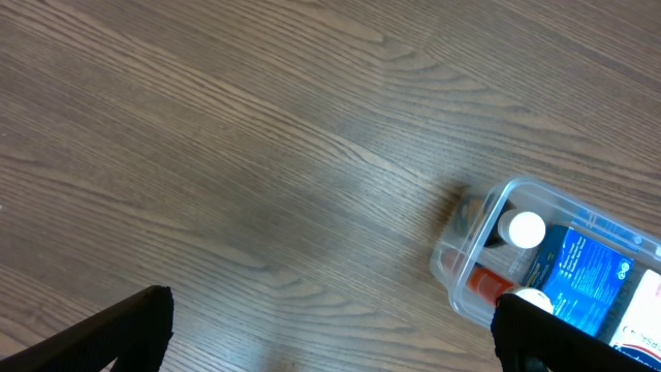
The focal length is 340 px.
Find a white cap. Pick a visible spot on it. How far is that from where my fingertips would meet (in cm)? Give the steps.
Where the fingertips would meet: pixel (329, 305), depth ≈ 9.5 cm
White cap: pixel (522, 226), depth ≈ 26.3 cm
Forward = object depth - fingertip depth = 26.3 - 9.5 = 16.8 cm
Right of the fingertips ≈ 15.0 cm
Down from the fingertips ≈ -0.2 cm
Straight-line distance = √(forward² + right² + down²) = √(16.8² + 15.0² + (-0.2)²) = 22.5 cm
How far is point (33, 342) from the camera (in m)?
0.360
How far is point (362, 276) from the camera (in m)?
0.375
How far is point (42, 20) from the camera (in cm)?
34.9
